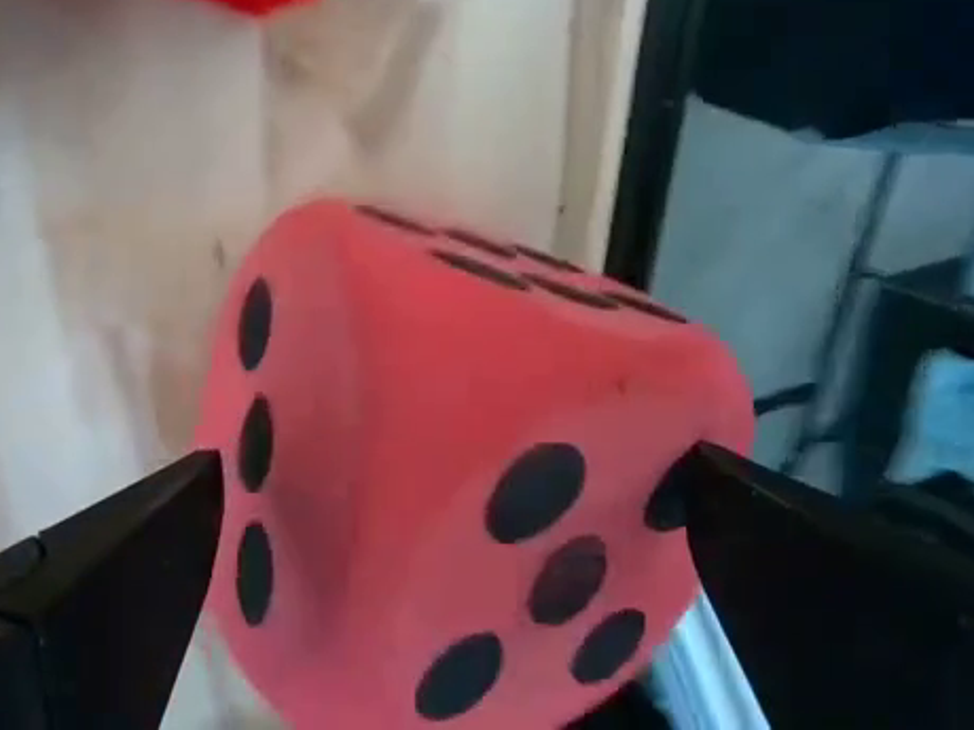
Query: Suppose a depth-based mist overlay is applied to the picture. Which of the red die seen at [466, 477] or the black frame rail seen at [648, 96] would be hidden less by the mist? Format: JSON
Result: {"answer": "the red die"}
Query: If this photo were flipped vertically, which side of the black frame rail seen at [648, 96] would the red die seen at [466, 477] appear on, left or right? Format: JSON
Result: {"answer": "left"}
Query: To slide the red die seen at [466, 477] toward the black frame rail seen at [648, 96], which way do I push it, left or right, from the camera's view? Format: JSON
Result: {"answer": "right"}
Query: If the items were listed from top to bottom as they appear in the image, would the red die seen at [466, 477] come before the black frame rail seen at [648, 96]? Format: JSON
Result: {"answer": "no"}
